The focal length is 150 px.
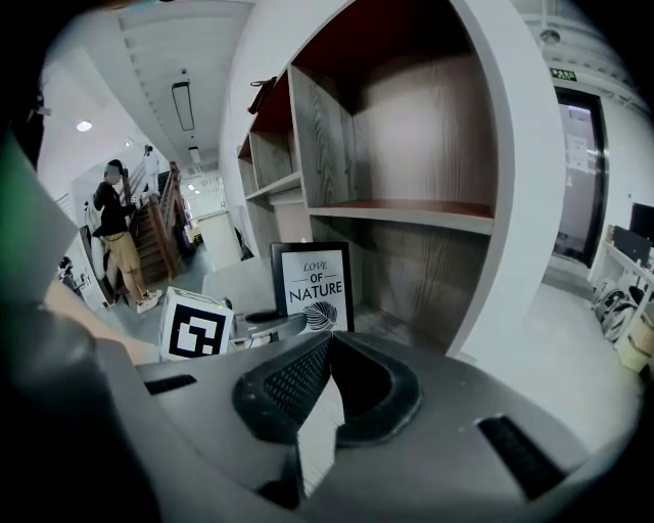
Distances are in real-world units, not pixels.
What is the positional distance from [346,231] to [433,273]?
19.2 cm

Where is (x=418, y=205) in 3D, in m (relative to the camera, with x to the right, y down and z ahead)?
(0.099, -0.059, 0.156)

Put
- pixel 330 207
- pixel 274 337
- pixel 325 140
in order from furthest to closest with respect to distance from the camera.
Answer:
pixel 325 140 > pixel 330 207 > pixel 274 337

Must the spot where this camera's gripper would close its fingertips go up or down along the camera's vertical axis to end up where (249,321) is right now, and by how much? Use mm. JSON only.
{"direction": "down", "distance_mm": 39}

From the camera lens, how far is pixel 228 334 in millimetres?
132

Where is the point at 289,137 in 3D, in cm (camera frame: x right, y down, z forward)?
(-14.2, -42.0, 44.7)

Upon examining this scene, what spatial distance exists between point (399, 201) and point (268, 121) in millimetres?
450

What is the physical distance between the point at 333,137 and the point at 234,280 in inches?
27.29

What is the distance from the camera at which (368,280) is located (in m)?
0.396

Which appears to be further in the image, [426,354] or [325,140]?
[325,140]

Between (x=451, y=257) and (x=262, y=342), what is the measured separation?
1.012 ft

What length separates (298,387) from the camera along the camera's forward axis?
6.5cm

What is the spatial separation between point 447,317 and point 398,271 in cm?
13.7

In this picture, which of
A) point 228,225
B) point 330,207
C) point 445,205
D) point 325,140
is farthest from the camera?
point 228,225

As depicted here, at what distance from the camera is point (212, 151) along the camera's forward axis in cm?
300.8

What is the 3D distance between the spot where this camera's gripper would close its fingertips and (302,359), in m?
0.039

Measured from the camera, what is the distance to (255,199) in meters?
0.729

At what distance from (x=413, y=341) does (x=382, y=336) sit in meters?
0.069

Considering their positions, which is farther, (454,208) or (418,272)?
(418,272)

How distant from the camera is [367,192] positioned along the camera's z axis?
30.2 centimetres

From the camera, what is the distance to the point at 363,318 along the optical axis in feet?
1.258

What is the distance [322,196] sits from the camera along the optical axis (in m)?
0.269

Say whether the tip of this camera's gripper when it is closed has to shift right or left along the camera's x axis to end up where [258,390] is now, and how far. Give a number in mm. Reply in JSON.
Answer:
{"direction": "left", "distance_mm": 19}

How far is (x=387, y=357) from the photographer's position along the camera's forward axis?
0.208ft

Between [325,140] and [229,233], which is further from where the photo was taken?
[229,233]

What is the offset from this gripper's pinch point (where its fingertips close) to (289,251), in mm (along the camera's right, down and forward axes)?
(-58, -63, 136)

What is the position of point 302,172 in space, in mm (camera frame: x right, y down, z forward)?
(-45, -142, 234)
